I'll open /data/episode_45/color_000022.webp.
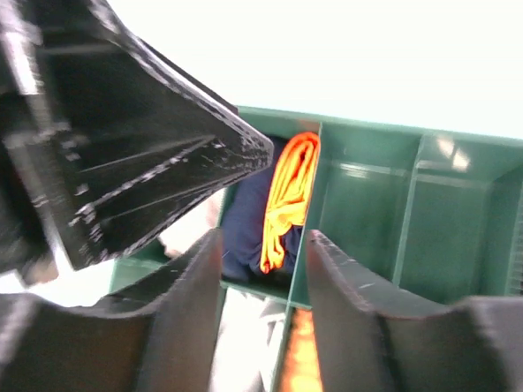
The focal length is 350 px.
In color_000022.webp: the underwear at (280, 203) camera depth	24.3cm
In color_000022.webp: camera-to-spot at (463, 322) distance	3.4cm
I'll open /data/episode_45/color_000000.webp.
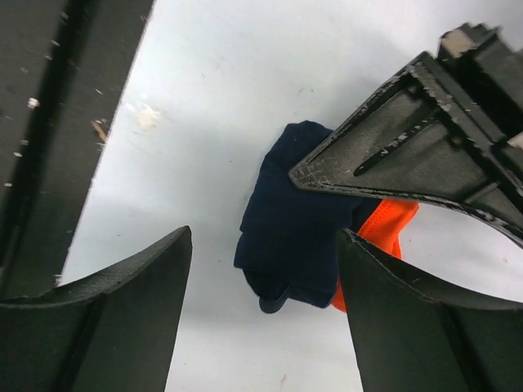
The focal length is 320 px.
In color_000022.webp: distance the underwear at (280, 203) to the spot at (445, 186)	13.4cm
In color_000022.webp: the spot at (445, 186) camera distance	26.9cm
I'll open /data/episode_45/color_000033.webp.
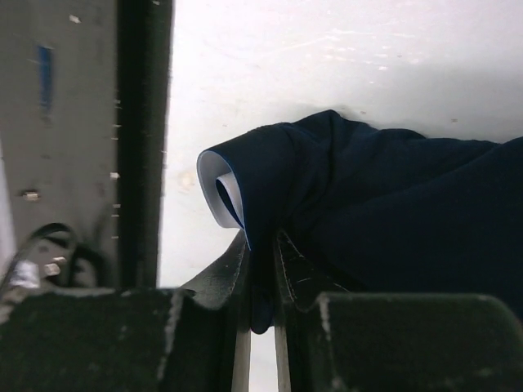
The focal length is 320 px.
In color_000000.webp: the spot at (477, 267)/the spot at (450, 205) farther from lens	the spot at (477, 267)
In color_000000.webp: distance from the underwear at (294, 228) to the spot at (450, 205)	7.9cm
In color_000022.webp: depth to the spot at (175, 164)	12.7cm
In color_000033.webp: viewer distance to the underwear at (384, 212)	12.4cm
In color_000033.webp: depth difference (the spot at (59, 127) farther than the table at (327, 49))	7.5cm
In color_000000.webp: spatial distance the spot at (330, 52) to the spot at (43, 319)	19.8cm
